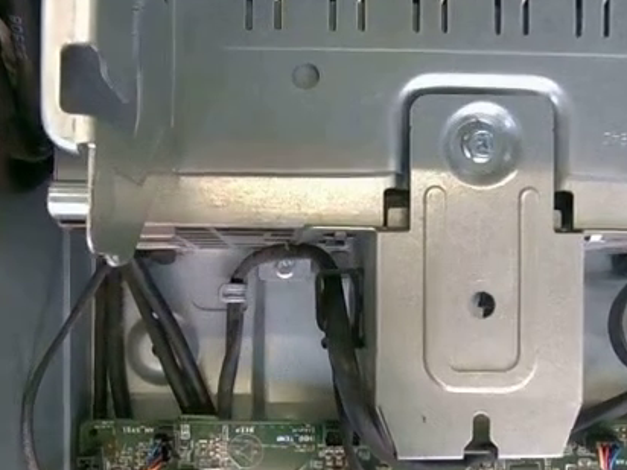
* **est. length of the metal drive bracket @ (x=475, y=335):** 2.9 in.
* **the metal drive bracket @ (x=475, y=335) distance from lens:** 5.4 in.
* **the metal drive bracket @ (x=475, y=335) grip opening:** 1.9 in.
